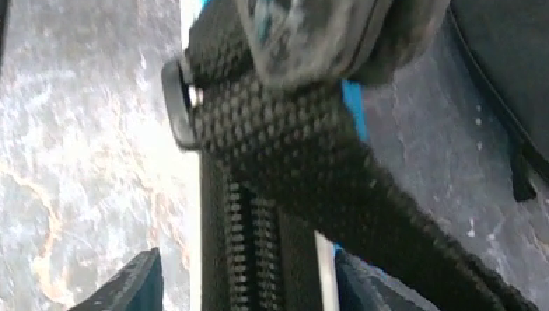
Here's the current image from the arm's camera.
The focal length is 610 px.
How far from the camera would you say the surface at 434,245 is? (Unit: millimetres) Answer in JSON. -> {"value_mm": 76}
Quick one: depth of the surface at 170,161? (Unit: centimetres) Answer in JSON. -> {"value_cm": 35.2}
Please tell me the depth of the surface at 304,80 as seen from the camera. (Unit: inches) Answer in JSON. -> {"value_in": 2.5}
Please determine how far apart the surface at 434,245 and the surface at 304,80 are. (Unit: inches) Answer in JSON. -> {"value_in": 1.1}
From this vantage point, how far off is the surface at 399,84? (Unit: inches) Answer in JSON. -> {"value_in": 13.5}
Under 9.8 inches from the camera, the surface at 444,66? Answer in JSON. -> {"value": false}
